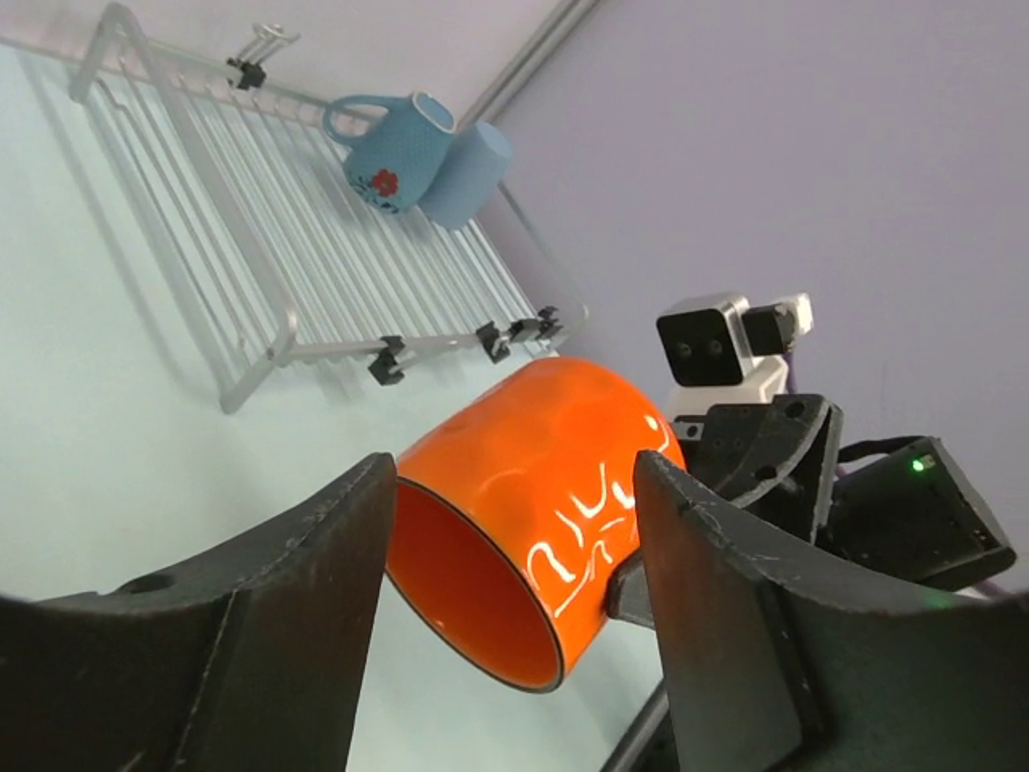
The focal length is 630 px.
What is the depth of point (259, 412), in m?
0.452
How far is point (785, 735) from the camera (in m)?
0.070
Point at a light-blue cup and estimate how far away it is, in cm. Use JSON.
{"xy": [394, 160], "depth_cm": 59.1}
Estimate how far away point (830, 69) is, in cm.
66.1
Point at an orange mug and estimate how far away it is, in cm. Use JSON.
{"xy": [516, 505], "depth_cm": 18.0}
